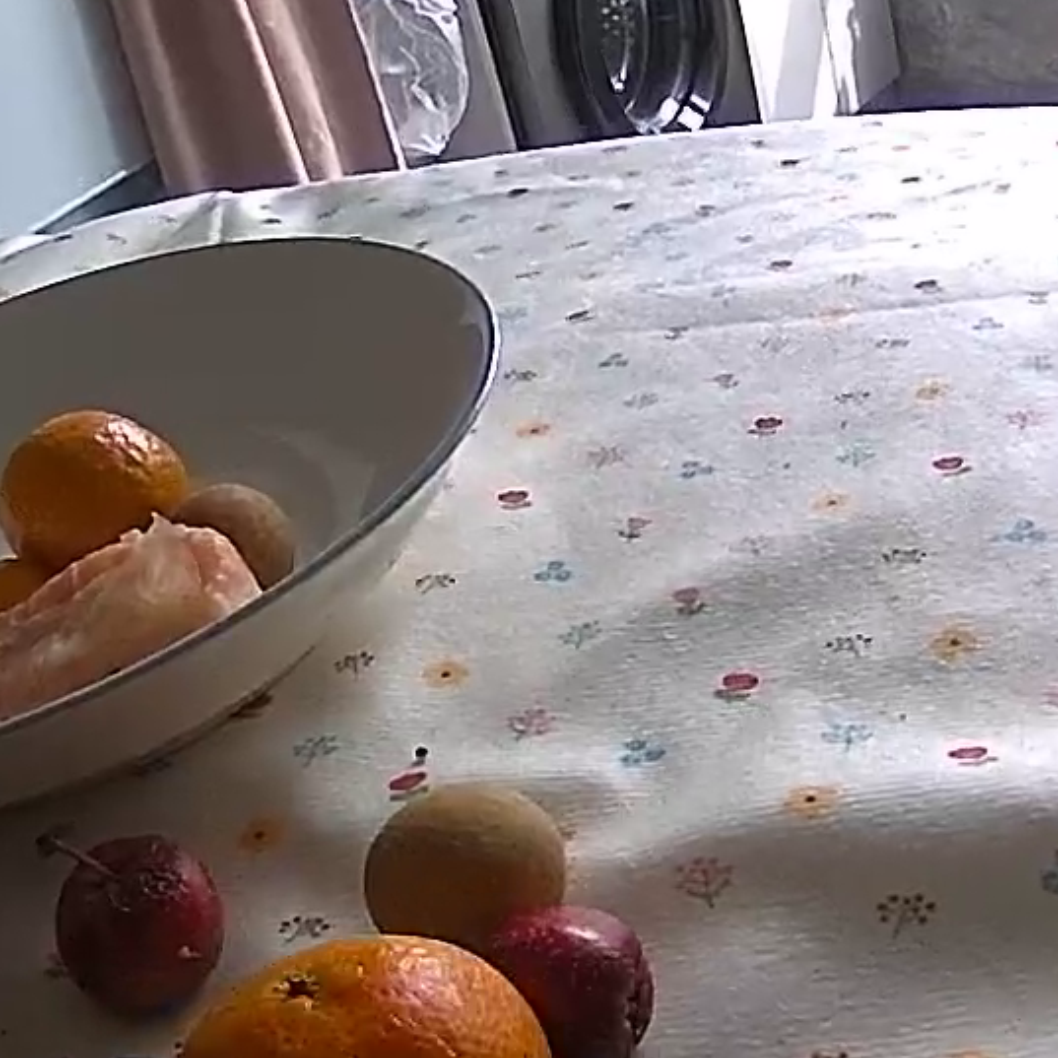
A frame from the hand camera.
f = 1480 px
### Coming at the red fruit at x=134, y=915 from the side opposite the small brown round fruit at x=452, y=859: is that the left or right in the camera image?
left

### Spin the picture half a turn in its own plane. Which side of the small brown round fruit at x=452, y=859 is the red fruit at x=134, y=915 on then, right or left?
right

